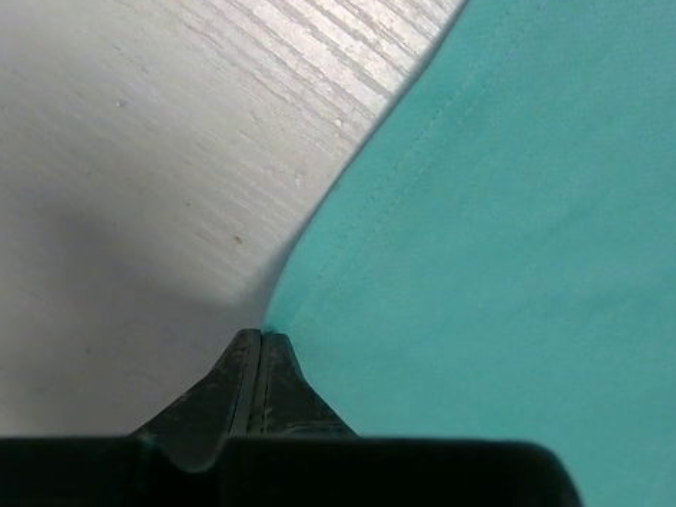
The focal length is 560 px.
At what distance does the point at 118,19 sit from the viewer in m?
0.137

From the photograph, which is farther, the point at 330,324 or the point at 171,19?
the point at 330,324

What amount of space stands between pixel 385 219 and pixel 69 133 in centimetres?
8.9

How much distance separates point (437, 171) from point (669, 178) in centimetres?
7.5

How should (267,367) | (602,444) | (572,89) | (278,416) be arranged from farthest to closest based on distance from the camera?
(602,444) > (572,89) > (267,367) > (278,416)

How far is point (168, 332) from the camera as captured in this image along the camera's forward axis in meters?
0.161

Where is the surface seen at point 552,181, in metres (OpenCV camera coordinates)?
(0.063, -0.021, 0.174)

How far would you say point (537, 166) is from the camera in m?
0.172

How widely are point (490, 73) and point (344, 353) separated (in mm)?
90

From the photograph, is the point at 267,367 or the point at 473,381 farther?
the point at 473,381

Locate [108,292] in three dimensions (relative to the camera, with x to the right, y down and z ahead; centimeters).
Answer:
(-6.5, 1.1, 15.4)

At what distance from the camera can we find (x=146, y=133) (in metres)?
0.145

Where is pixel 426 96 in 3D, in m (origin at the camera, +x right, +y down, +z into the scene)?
(0.024, -0.043, 0.159)

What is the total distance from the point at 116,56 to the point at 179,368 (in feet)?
0.290

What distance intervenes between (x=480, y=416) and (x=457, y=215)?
6.9cm

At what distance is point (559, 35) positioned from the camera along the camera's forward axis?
0.163 metres

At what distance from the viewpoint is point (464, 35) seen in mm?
157

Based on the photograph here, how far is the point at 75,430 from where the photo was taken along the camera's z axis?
162 millimetres

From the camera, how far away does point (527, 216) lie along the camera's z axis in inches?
6.86

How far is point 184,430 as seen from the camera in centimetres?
8.1

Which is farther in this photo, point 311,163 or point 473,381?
point 473,381

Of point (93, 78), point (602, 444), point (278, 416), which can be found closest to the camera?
point (278, 416)

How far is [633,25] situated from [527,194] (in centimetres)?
5.3
